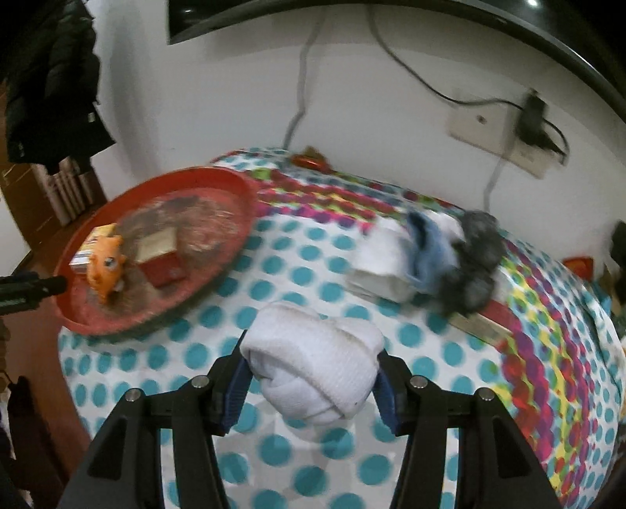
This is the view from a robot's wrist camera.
From the lens, the point at 245,204 is about 323 mm away.
From the lens, the rolled white sock at 313,360 is about 78 mm away.
From the lens, the point at 322,150 is about 409 mm away.
From the lens, the dotted tablecloth at 297,270 is about 246 mm away.
From the lens, the point at 496,179 is about 270 mm away.
